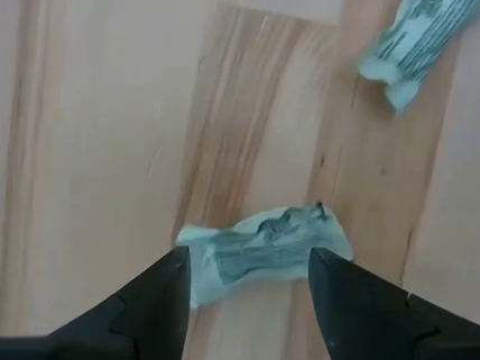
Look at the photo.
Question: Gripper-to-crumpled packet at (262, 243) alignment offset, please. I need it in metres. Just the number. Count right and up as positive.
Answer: [+0.004, +0.002]

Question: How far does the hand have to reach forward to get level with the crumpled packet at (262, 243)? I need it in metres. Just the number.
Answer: 0.008

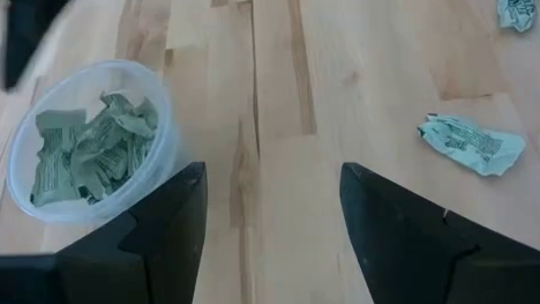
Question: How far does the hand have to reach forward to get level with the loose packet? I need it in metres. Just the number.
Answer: 0.119

